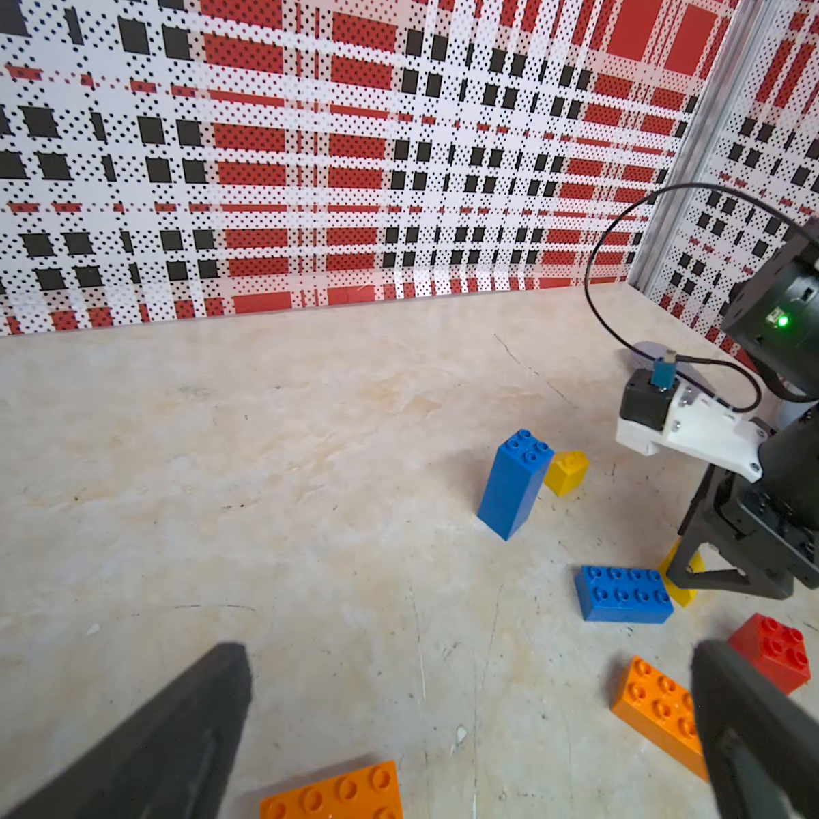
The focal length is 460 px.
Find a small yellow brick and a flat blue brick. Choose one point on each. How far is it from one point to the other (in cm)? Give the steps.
Small yellow brick: pixel (683, 599), depth ~ 35.5 cm
Flat blue brick: pixel (623, 594), depth ~ 33.2 cm
Gap across the image ~ 5.6 cm
Depth gap = 35.5 - 33.2 = 2.3 cm
Total distance = sqrt(gap across the image**2 + depth gap**2) = sqrt(5.6**2 + 2.3**2) = 6.1 cm
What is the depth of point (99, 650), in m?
0.260
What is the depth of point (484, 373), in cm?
54.0
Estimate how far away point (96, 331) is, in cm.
45.6
